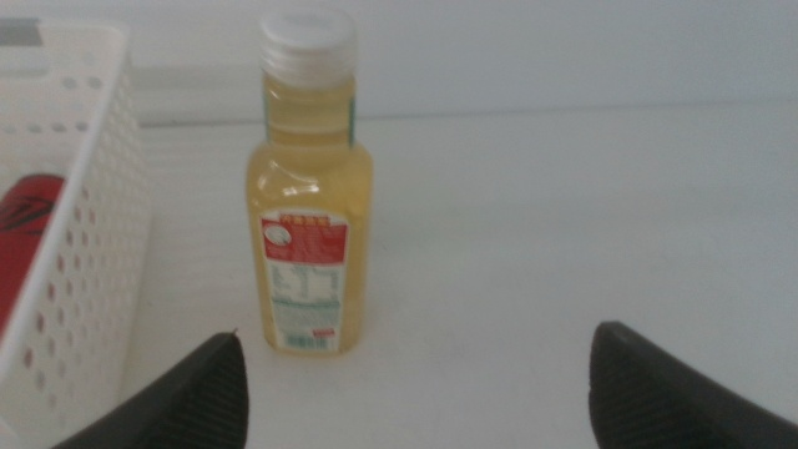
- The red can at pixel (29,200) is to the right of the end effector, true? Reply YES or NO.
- NO.
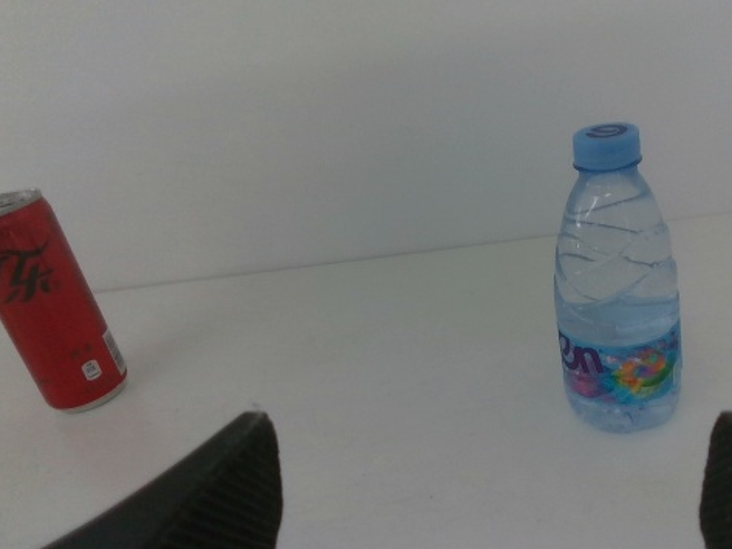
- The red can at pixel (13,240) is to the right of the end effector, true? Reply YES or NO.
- NO.
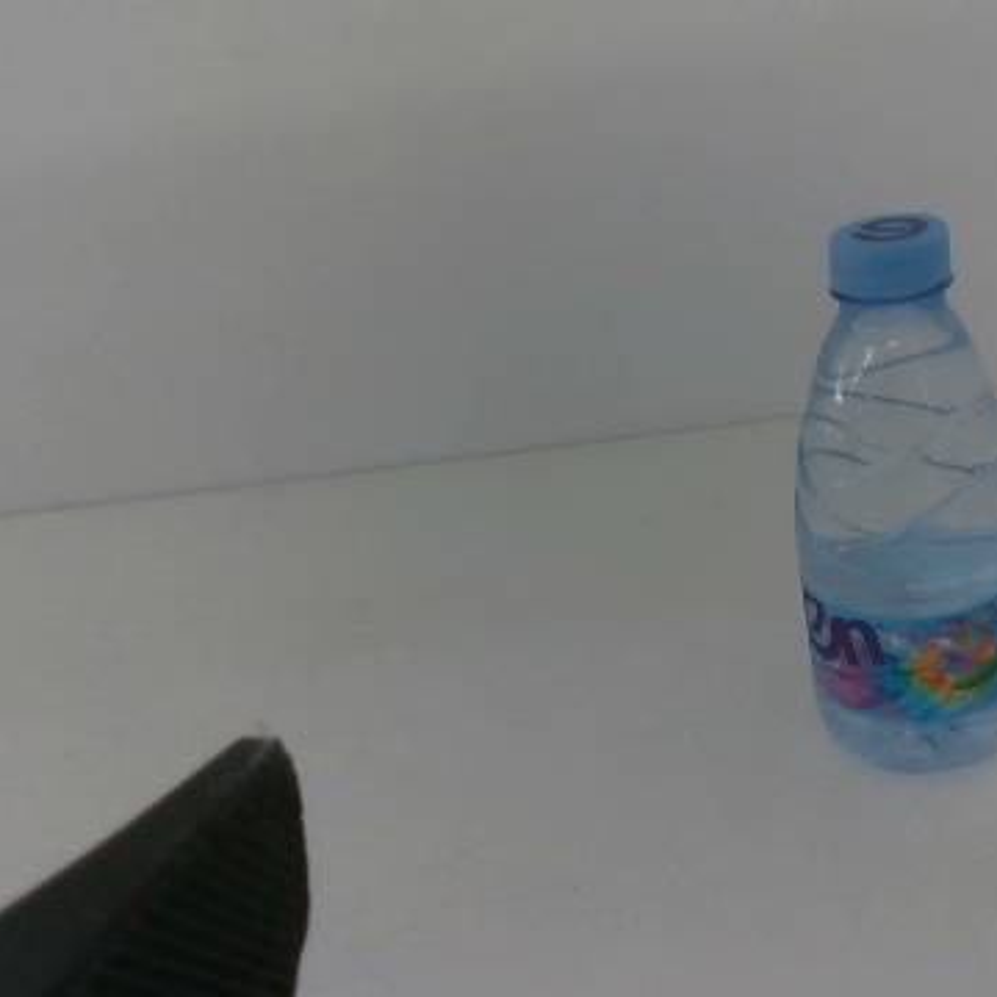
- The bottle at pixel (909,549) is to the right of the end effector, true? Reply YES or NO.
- YES.
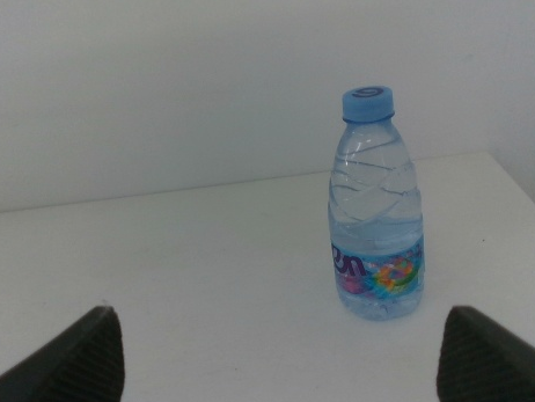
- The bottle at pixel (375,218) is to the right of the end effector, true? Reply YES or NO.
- YES.
